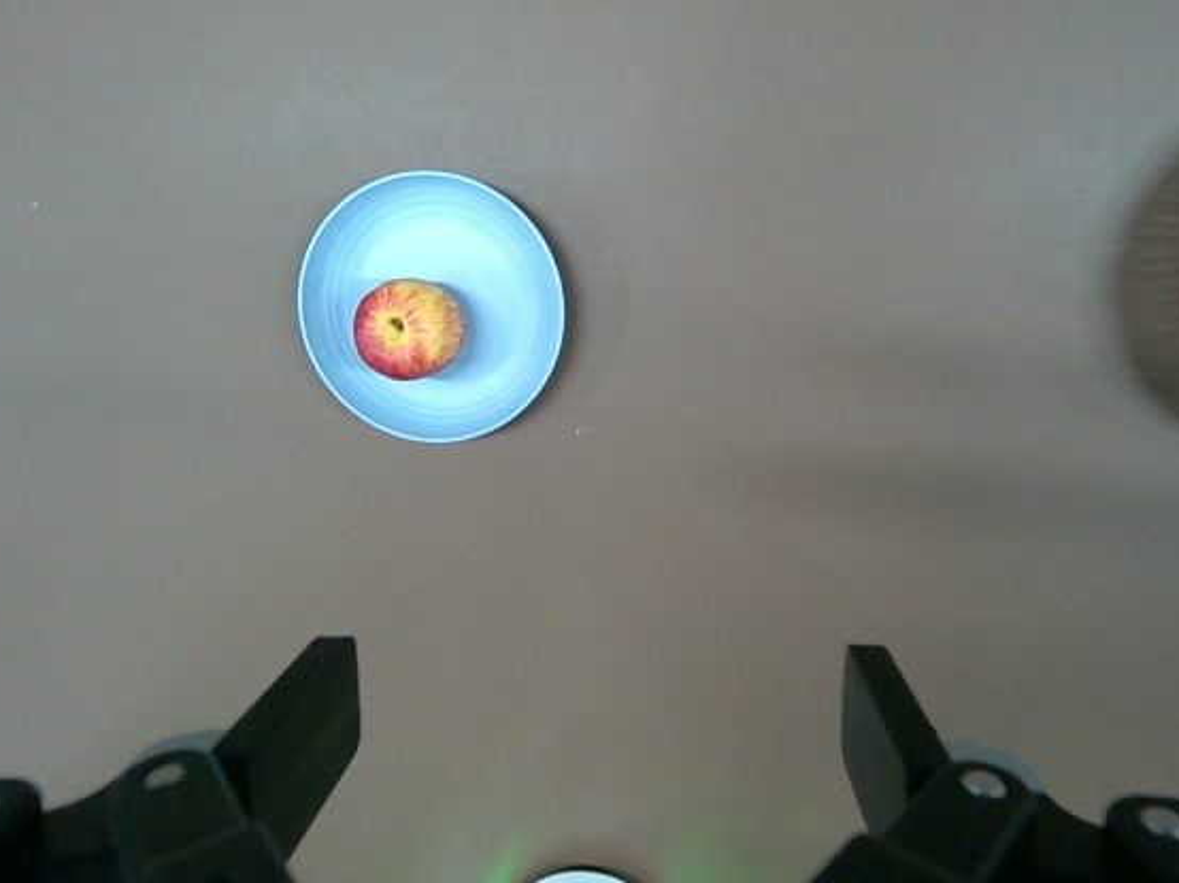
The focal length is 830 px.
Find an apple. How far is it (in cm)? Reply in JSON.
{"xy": [407, 320], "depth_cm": 56.4}
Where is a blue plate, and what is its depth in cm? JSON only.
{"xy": [426, 224], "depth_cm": 61.0}
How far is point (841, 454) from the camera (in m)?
0.629
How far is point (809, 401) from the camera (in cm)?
62.3
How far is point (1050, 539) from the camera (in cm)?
63.1
